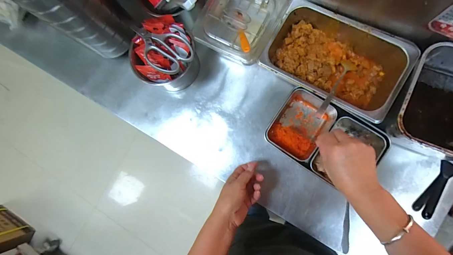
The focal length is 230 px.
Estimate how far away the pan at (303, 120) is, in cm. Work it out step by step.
Endpoints: (318, 96), (282, 152)
Actual size ≈ 14.8 cm
Apparent size = √((318 - 282)² + (152 - 96)²) = 67 px
Distance from the camera = focal length · actual size / apparent size = 230 · 14.8 / 67 = 50.8 cm
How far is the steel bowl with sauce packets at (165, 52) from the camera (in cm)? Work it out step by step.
Endpoints: (168, 15), (169, 91)
Actual size ≈ 18.0 cm
Apparent size = √((169 - 168)² + (91 - 15)²) = 76 px
Distance from the camera = focal length · actual size / apparent size = 230 · 18.0 / 76 = 54.5 cm
